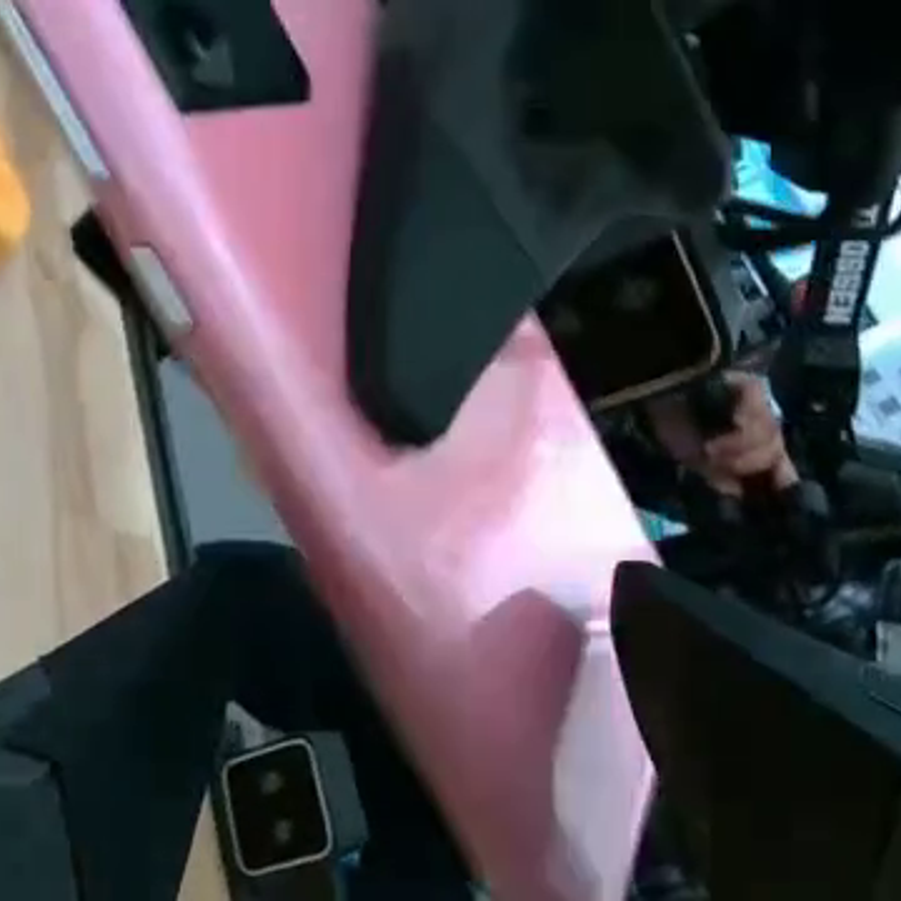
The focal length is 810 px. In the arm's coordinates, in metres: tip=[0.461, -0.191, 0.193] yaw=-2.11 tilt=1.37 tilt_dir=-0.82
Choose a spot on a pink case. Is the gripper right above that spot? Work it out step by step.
Pink case: at (401, 461)
Spot straight below the gripper: (432, 600)
Error right in the picture ≈ -0.021 m
Error up in the picture ≈ 0.002 m
Picture right, in the arm's axes = (cos(yaw), sin(yaw)) = (cos(-2.11), sin(-2.11)) = (-0.513, -0.858)
Picture up, in the arm's axes = (-sin(yaw), cos(yaw)) = (0.858, -0.513)
Move = error right · picture right + error up · picture up = -0.021 · (-0.513, -0.858) + 0.002 · (0.858, -0.513) = (0.012, 0.017) m
Goal = tip + move = (0.461, -0.191) + (0.012, 0.017) = (0.473, -0.174) m
Distance to move = √(0.012² + 0.017²) = 0.021 m
Lined up (within 0.02 m)? 0.021 ≥ 0.02, so no
